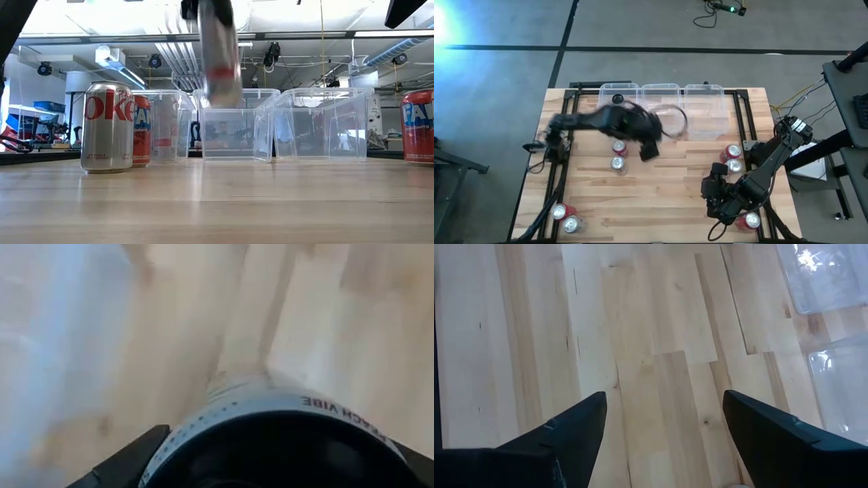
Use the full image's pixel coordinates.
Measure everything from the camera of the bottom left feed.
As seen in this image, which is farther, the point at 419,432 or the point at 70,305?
the point at 70,305

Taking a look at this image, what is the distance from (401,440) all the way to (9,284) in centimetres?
38.7

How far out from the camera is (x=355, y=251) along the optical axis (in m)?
0.325

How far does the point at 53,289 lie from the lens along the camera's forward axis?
13.45 inches

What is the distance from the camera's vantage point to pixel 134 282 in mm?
337

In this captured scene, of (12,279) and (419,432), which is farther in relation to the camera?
(12,279)

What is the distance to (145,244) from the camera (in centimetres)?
33.8

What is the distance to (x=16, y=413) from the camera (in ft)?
1.105

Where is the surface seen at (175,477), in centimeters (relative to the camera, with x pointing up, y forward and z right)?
(-2.3, 7.5, -0.9)

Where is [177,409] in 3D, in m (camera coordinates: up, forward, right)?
(-0.039, 0.327, -0.036)

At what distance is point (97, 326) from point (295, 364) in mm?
184

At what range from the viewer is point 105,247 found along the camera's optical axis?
13.40 inches

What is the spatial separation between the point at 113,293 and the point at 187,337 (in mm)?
79

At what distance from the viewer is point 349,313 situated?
322 millimetres

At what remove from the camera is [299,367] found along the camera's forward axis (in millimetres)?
322

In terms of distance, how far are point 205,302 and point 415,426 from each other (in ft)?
0.718
